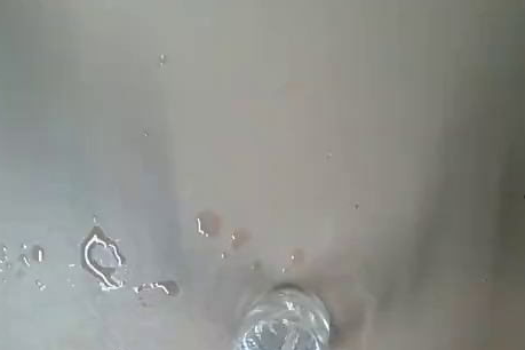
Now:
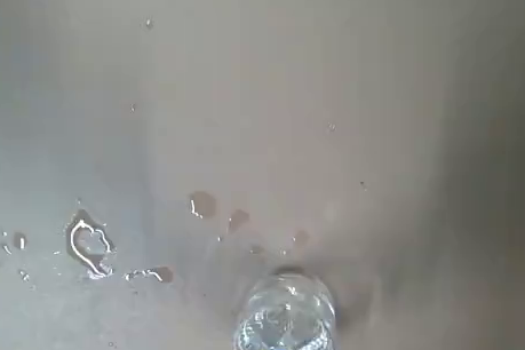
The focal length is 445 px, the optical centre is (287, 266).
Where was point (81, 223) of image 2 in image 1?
[95, 238]
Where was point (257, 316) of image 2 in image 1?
[257, 329]
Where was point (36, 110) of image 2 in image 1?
[57, 134]
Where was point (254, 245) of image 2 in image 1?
[255, 262]
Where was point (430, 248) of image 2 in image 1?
[420, 268]
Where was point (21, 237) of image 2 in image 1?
[39, 250]
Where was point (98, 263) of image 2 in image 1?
[110, 276]
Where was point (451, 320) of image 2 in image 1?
[439, 336]
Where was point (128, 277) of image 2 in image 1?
[137, 289]
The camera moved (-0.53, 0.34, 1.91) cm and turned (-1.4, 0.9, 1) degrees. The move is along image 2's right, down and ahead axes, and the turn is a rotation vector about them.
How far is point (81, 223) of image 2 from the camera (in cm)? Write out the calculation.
In image 1: (95, 238)
Lens distortion: small
Without the rotation = (95, 238) rotated by (1.4, -0.9, -1) degrees = (86, 230)
Disparity in y = 230 - 223 = 7 px, too small to triangulate
Depth ~ 28.1 cm
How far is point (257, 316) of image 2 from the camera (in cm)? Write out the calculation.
In image 1: (257, 329)
Lens distortion: small
Without the rotation = (257, 329) rotated by (1.4, -0.9, -1) degrees = (251, 319)
Disparity in x = 251 - 257 = -6 px, too small to triangulate
Depth ~ 22.4 cm
